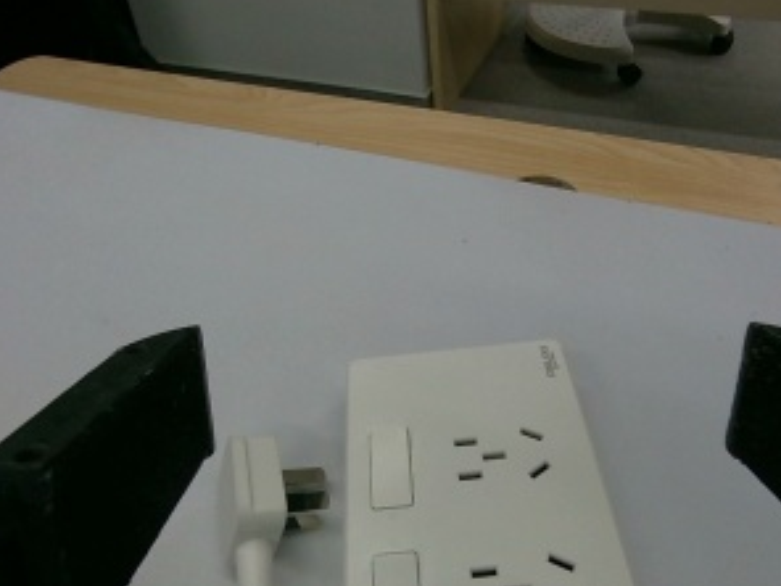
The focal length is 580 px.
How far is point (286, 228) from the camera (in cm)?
32.7
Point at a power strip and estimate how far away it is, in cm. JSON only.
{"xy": [484, 545], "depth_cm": 17.6}
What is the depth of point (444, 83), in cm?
154.4
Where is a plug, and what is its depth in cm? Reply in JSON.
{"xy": [273, 497], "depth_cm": 18.3}
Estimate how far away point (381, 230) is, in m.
0.32
